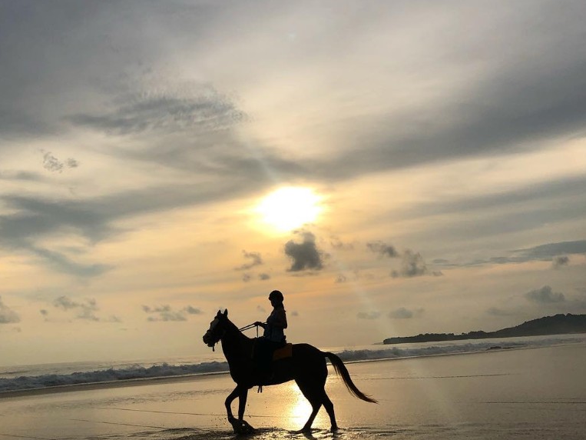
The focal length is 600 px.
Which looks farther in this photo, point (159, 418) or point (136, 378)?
point (136, 378)

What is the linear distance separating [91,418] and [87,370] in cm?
4353

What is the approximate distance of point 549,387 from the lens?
14.7 meters

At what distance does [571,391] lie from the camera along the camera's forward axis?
44.7ft

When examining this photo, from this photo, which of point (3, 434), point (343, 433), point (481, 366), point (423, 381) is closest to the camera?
point (343, 433)

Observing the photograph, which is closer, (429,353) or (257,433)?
(257,433)

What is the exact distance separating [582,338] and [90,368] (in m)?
47.5

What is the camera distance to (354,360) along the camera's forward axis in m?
41.8

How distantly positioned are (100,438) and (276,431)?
3.00 m

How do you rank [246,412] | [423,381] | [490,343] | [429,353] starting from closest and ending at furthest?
[246,412], [423,381], [429,353], [490,343]

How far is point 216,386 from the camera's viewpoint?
2192 centimetres

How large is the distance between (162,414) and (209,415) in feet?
4.08

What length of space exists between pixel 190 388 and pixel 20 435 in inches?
415

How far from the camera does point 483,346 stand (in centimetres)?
5369

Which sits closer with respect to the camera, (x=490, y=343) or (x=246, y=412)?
(x=246, y=412)

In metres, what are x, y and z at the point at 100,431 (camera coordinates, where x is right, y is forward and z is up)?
(-3.61, 11.29, -3.97)

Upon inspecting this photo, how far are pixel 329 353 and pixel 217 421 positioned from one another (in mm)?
2712

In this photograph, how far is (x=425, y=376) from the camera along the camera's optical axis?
2170 centimetres

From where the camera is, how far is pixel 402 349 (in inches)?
2068

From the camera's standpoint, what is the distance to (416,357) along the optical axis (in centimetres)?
4036

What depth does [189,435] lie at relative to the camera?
404 inches

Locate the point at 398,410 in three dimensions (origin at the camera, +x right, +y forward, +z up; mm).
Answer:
(2181, 12330, -3916)

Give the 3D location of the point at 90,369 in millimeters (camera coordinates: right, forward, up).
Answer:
(-18632, 55116, -13750)
